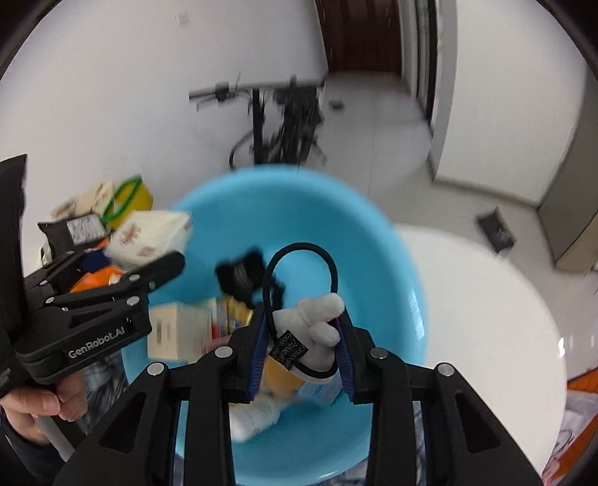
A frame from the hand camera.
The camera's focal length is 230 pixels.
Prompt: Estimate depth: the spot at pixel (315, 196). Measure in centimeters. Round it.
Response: Close to 21 centimetres.

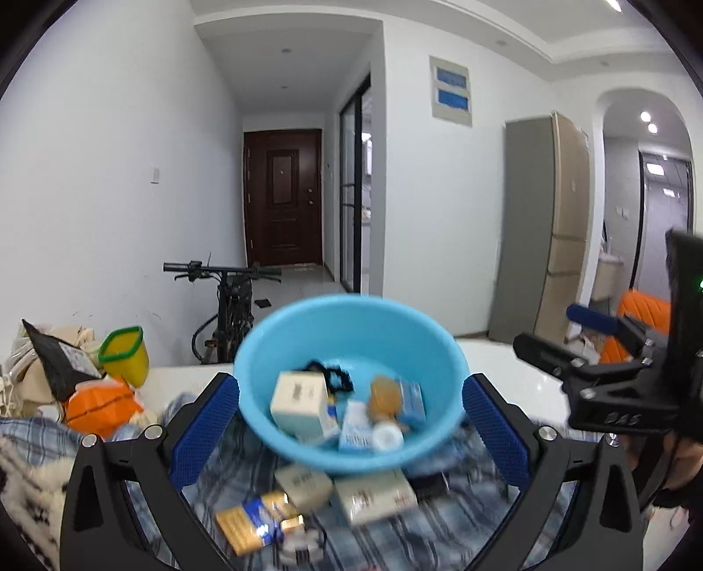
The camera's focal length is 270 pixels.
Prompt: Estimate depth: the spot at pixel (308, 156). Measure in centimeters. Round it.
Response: Close to 369 centimetres.

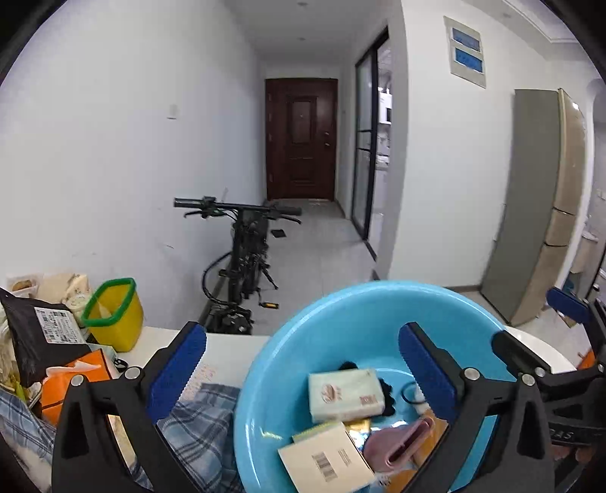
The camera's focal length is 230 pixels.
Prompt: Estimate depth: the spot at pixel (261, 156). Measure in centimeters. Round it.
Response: Close to 329 centimetres.

